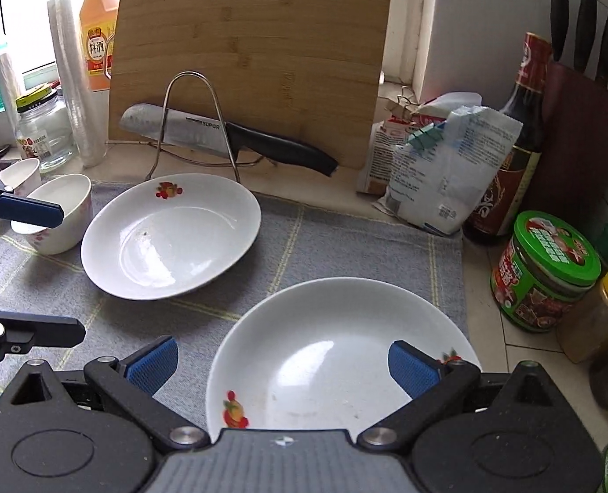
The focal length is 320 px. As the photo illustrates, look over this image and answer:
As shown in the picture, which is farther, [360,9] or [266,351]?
[360,9]

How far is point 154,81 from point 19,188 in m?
0.237

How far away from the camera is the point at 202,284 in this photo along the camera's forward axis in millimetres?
239

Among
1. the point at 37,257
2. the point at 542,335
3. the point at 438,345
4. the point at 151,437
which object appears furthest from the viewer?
the point at 37,257

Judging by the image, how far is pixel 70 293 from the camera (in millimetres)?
261

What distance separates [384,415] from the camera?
7.99 inches

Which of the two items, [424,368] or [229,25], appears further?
[229,25]

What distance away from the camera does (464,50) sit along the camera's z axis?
30.5cm

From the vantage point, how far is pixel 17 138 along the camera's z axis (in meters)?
0.391

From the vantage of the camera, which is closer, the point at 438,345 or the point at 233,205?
the point at 438,345

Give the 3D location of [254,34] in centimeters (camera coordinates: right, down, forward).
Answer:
(-5.0, -23.6, 30.4)

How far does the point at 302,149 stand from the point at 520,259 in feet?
0.775

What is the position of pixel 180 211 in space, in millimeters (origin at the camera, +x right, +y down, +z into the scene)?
(-136, -40, 345)

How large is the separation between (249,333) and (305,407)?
2.55 inches

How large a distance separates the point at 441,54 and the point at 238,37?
0.237 meters

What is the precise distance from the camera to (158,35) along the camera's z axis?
0.319 metres

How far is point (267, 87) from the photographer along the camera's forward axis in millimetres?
327

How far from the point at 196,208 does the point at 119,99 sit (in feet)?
0.680

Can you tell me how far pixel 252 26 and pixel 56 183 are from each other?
0.300 metres

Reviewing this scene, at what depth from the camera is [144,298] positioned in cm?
22.7

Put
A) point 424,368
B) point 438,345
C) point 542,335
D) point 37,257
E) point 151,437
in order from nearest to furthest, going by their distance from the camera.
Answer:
point 151,437 → point 424,368 → point 438,345 → point 542,335 → point 37,257

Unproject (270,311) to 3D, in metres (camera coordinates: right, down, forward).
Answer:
(-0.023, 0.045, 0.223)

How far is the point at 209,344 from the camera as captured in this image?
0.238 meters
